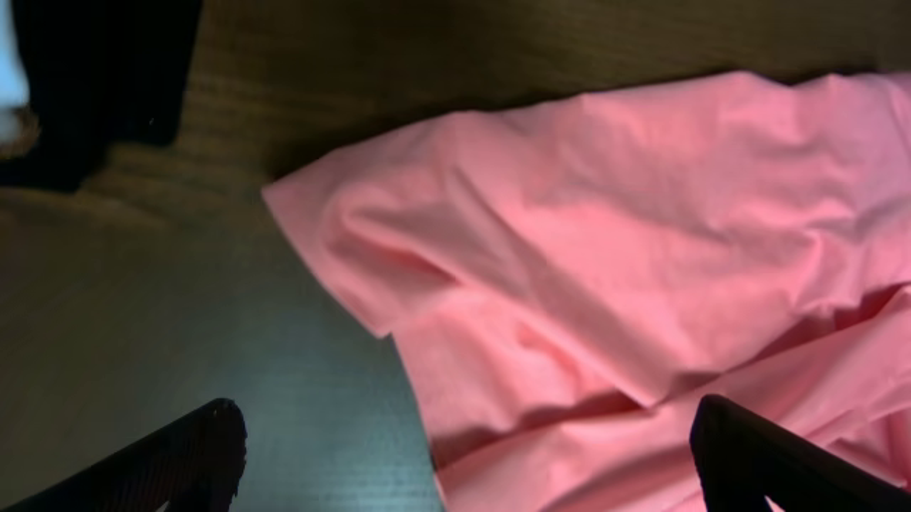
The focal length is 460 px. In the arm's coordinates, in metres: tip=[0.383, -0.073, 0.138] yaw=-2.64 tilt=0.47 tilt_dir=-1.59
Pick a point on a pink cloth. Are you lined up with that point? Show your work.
Pink cloth: pixel (618, 253)
Where the gripper would land: (394, 319)
Gap right in the picture ≈ 0.130 m
Gap up in the picture ≈ 0.028 m
Picture right, in the arm's axes = (cos(yaw), sin(yaw)) = (cos(-2.64), sin(-2.64)) = (-0.877, -0.481)
Picture up, in the arm's axes = (-sin(yaw), cos(yaw)) = (0.481, -0.877)
Move = gap right * picture right + gap up * picture up = 0.130 * (-0.877, -0.481) + 0.028 * (0.481, -0.877) = (-0.101, -0.087) m
Target = tip + move = (0.383, -0.073) + (-0.101, -0.087) = (0.282, -0.160) m
Distance to move = sqrt((-0.101)^2 + (-0.087)^2) = 0.133 m
Lined up (within 0.02 m)? 0.133 >= 0.02, so no
